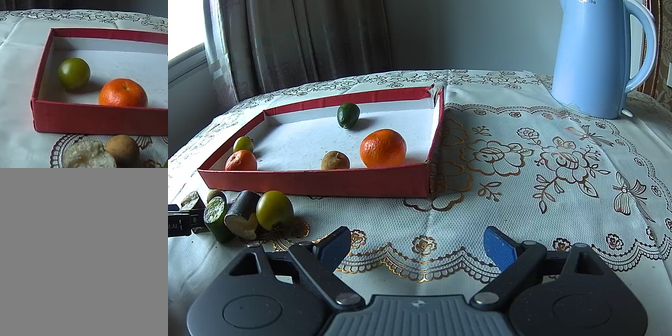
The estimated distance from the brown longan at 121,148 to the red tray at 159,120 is 5.0 cm.
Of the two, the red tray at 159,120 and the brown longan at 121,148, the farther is the red tray.
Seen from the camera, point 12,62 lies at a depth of 29.6 cm.
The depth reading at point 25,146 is 17.4 cm.
